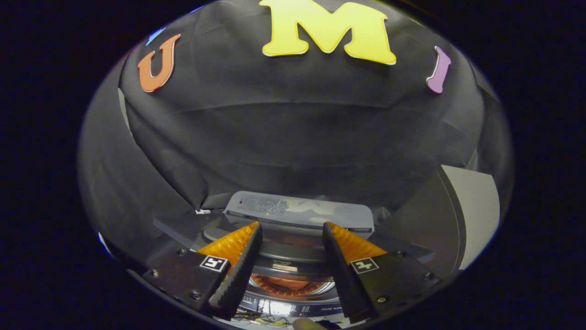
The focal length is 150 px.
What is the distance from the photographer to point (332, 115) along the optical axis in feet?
1.320

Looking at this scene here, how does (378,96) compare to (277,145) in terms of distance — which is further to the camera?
(277,145)

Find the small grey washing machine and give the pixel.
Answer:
[279, 251]

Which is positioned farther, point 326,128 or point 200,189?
point 200,189

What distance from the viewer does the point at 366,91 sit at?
330 mm

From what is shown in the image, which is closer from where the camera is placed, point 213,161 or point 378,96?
point 378,96

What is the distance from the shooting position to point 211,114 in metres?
0.398

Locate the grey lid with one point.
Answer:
(302, 211)

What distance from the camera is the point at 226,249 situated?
0.091 metres

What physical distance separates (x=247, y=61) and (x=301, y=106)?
0.719ft

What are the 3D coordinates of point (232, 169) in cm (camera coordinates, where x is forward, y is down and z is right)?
(61.0, 1.5, -28.5)

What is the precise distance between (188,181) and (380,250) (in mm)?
939

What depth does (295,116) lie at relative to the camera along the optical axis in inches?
16.24

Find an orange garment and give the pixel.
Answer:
(288, 284)

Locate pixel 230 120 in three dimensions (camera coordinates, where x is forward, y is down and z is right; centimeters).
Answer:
(42.1, -17.3, -21.8)

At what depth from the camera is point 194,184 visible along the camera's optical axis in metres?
0.710

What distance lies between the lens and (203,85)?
311mm

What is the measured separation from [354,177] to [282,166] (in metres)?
0.313

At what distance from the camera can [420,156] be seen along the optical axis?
0.484 m

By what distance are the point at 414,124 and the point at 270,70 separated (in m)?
0.515
